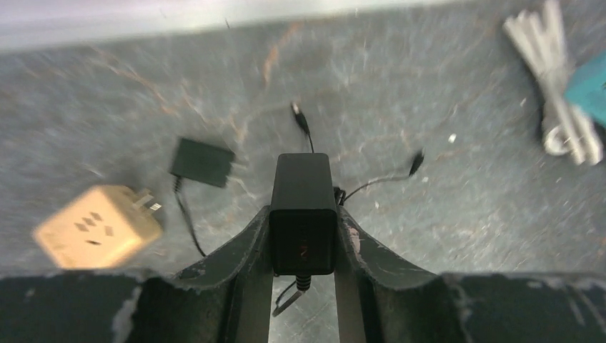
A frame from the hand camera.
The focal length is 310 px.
### In the camera view, does sliding the black adapter near [301, 187] toward the beige cube socket near [96, 227] mean moving it left or right?
Left

### Compared with the beige cube socket near [96, 227], does the black adapter near [301, 187] need the focus ring turned more toward minimum focus?
Yes

### If this image had been mistakenly mirrored left-to-right, on which side of the beige cube socket near [96, 227] would the black adapter near [301, 187] appear, left or right?
Left

